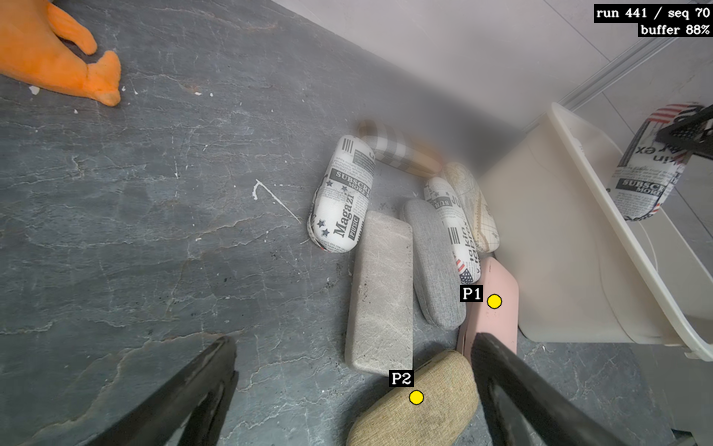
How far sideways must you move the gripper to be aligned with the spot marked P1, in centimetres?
Right by 18.9 cm
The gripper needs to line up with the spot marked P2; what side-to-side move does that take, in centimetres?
Right by 5.7 cm
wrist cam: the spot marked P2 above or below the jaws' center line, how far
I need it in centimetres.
Down by 16.1 cm
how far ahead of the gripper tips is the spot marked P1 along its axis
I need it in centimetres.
Roughly 18.9 cm
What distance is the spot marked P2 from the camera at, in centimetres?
Roughly 23.3 cm
